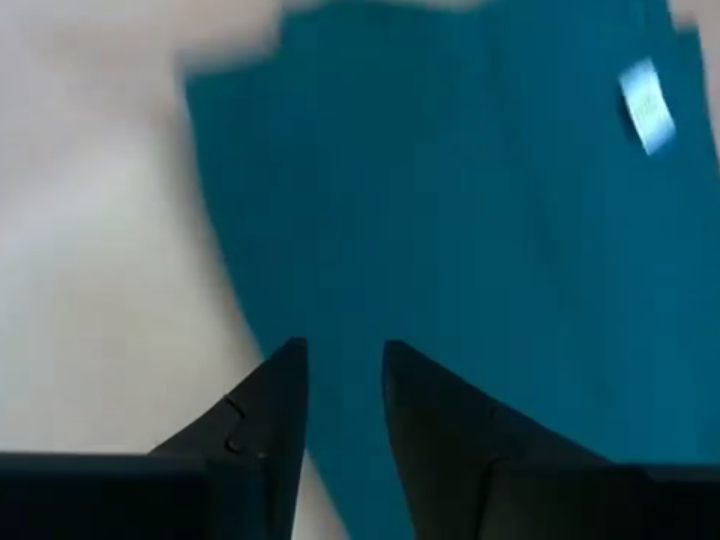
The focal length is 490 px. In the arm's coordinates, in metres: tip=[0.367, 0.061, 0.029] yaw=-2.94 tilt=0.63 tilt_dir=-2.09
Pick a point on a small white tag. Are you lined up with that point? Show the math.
Small white tag: at (648, 111)
Spot straight below the gripper: (282, 353)
Gap right in the image ~ 0.171 m
Gap up in the image ~ 0.101 m
Image right, in the arm's axes = (cos(yaw), sin(yaw)) = (cos(-2.94), sin(-2.94)) = (-0.980, -0.200)
Image up, in the arm's axes = (-sin(yaw), cos(yaw)) = (0.200, -0.980)
Move = gap right * image right + gap up * image up = 0.171 * (-0.980, -0.200) + 0.101 * (0.200, -0.980) = (-0.147, -0.133) m
Target = tip + move = (0.367, 0.061) + (-0.147, -0.133) = (0.220, -0.072) m
Distance to move = sqrt((-0.147)**2 + (-0.133)**2) = 0.198 m
Lined up (within 0.02 m)? 0.198 >= 0.02, so no
